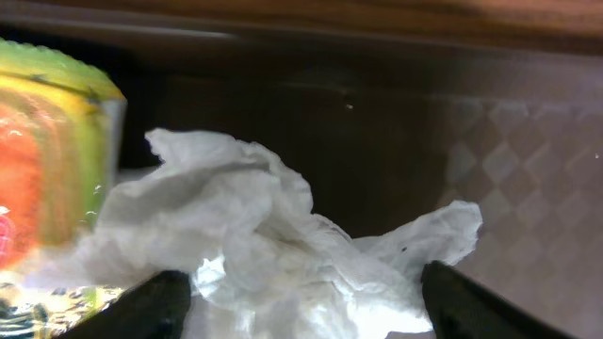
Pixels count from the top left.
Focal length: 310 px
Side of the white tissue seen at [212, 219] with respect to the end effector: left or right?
left
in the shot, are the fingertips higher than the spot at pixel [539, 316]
yes
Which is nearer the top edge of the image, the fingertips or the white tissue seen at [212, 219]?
the white tissue seen at [212, 219]
